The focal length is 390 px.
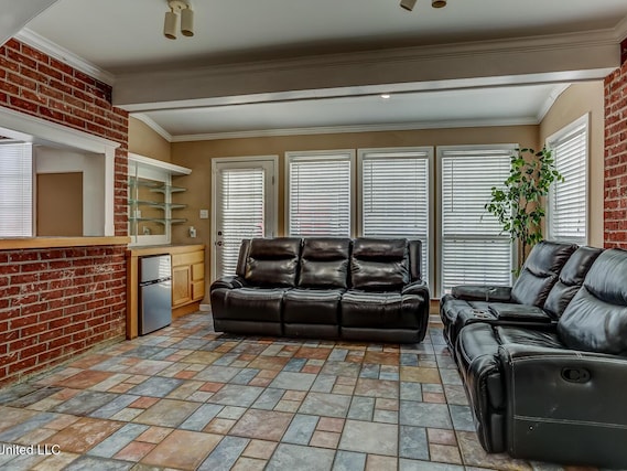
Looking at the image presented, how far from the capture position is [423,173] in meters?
4.82

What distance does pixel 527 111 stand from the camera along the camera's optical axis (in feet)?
14.4

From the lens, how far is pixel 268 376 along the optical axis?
298 cm

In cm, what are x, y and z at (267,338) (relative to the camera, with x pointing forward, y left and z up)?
(400, 47, -104)

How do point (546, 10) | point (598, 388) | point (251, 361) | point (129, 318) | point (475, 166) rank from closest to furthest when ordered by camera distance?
point (598, 388) → point (546, 10) → point (251, 361) → point (129, 318) → point (475, 166)

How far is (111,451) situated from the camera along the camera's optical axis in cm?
197

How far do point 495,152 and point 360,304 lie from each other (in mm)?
2528

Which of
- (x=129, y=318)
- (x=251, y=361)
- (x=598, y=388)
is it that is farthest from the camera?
(x=129, y=318)

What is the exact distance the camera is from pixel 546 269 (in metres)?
3.10

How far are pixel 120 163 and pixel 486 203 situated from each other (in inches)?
159

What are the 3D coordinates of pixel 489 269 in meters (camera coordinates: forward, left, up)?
(4.71, -2.12, -0.41)

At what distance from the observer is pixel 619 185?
2801 mm

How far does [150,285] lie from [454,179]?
3693 millimetres

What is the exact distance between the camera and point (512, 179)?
13.2 feet

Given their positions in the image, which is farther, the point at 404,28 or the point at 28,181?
the point at 28,181

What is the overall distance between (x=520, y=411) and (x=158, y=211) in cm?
484

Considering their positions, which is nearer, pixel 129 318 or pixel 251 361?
pixel 251 361

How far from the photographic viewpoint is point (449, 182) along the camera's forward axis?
15.6 ft

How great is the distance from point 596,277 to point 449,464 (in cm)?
136

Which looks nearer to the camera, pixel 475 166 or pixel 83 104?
pixel 83 104

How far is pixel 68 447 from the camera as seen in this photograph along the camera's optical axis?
2013 mm

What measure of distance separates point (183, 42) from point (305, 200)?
2.53 meters

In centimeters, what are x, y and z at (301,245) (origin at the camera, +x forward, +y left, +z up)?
(469, 14, -12)
